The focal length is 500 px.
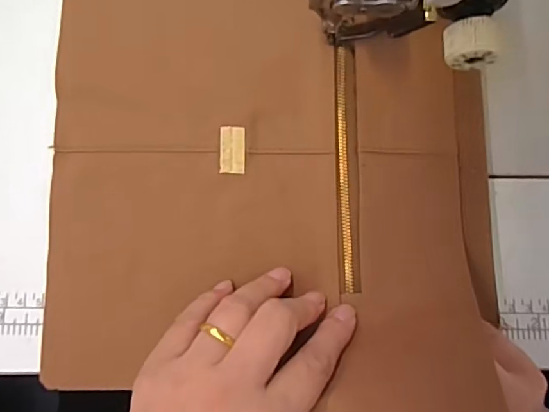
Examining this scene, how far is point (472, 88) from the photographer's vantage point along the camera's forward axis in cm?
30.2

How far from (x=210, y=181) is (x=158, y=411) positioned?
0.419 feet

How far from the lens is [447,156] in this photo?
298mm

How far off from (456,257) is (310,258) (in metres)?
0.084

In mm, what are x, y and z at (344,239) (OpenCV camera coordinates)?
(41, 20, 291)

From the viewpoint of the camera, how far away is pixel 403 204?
29.3cm

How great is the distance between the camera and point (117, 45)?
306 millimetres

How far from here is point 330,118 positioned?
11.75 inches

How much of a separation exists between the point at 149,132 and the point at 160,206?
0.045 metres

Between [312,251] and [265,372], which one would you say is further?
[312,251]

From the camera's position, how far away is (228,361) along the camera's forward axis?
0.742 feet

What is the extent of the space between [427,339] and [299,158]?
12.3 centimetres

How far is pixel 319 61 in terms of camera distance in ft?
0.991

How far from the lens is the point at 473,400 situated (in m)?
0.227

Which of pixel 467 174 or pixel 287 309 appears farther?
pixel 467 174

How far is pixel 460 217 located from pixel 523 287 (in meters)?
0.054

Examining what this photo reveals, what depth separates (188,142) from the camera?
0.296 m

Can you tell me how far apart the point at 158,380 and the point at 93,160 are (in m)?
0.135

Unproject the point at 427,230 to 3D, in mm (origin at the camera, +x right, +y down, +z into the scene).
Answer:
(89, 14, 291)

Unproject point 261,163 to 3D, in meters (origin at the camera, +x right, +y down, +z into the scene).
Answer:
(-0.008, -0.025, 0.295)

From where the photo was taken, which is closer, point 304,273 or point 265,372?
point 265,372
